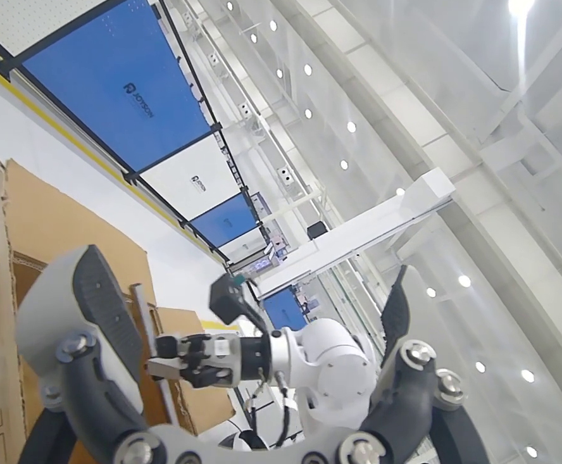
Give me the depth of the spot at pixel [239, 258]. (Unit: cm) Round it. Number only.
592
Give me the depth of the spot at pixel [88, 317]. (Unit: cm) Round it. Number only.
8
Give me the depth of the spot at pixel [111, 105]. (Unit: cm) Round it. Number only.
232
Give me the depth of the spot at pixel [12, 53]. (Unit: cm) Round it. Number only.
170
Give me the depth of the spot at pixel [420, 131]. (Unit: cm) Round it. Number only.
558
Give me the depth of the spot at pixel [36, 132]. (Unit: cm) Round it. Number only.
178
